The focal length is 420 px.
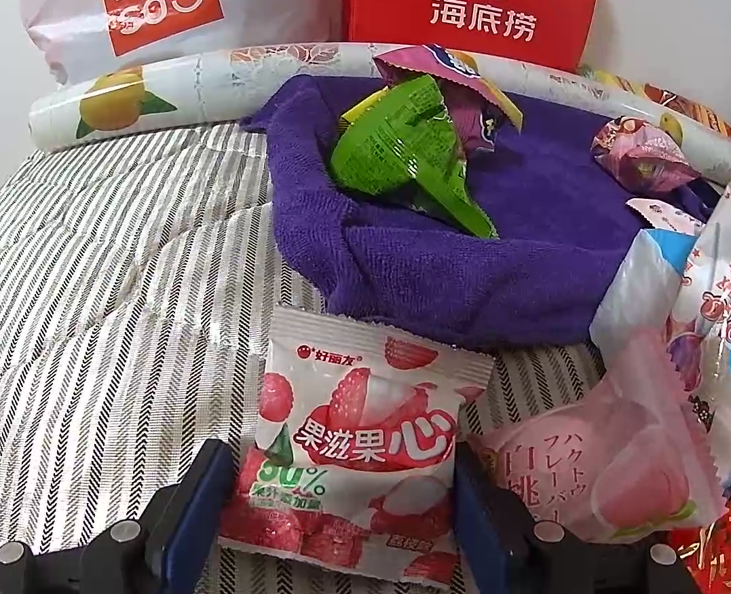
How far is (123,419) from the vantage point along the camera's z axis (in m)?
0.119

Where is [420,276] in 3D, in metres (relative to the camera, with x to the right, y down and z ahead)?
(0.017, -0.006, 0.125)

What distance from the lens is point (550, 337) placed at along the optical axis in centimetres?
15.2

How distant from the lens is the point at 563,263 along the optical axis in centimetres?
13.5

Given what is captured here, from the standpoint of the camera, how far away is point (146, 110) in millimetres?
253

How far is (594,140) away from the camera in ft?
0.920

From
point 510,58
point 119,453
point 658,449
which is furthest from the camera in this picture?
point 510,58

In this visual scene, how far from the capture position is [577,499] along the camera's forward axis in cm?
8.1

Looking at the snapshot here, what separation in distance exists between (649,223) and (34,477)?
352 millimetres

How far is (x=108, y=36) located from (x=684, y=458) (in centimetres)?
39.4

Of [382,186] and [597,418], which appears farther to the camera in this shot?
[382,186]

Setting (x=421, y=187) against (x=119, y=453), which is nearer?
(x=119, y=453)

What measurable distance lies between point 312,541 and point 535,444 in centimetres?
6.3

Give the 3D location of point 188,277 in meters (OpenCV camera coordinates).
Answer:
(-0.076, -0.009, 0.169)

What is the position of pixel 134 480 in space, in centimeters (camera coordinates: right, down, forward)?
(-7.1, 5.5, 10.5)

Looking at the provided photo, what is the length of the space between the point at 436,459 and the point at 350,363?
0.112ft

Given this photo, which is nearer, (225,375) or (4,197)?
(225,375)

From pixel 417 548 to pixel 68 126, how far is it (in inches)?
13.63

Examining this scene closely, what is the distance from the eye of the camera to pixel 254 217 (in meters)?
0.202

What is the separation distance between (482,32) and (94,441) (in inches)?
15.36

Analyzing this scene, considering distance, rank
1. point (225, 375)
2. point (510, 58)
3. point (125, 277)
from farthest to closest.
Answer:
point (510, 58) → point (125, 277) → point (225, 375)

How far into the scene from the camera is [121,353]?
0.139 meters

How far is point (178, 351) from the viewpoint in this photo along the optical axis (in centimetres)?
14.2
